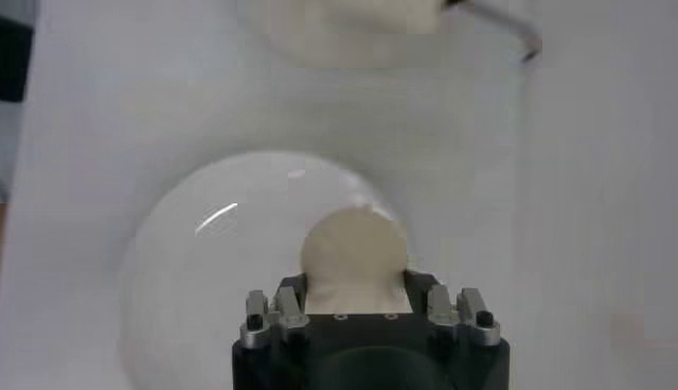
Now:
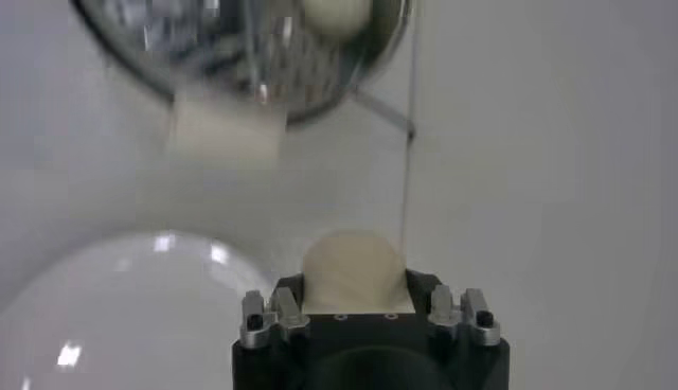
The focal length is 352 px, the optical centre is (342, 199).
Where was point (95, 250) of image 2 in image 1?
[223, 167]
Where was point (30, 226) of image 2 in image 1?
[163, 142]
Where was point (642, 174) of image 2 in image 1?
out of view
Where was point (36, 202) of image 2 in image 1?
[167, 119]
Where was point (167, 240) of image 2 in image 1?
[290, 160]
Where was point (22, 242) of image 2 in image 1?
[157, 158]
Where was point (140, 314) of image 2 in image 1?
[266, 236]
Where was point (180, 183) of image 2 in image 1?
[298, 103]
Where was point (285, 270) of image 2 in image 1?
[404, 200]
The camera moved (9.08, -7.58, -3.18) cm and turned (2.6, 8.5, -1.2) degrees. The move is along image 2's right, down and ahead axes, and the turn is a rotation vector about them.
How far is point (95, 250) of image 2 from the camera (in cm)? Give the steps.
Match in image 1: (223, 167)
Lens distortion: small
Without the rotation = (223, 167) rotated by (-2.6, -8.5, 1.2) degrees = (162, 178)
Disparity in y = 178 − 250 = -72 px
Pixels from centre = 178 − 199 = -21 px
Depth = (focal length × move down − pixels from centre × move ahead) / disparity = (352 × (-7.58) − (-21) × (-3.18)) / (-72) = (-2668.16 − 66.78) / (-72) = -2734.94 / (-72) = 38.0 cm
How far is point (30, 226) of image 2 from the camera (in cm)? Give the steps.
Match in image 1: (163, 142)
Lens distortion: small
Without the rotation = (163, 142) rotated by (-2.6, -8.5, 1.2) degrees = (94, 149)
Disparity in y = 149 − 226 = -77 px
Pixels from centre = 149 − 199 = -50 px
Depth = (focal length × move down − pixels from centre × move ahead) / disparity = (352 × (-7.58) − (-50) × (-3.18)) / (-77) = (-2668.16 − 159) / (-77) = -2827.16 / (-77) = 36.7 cm
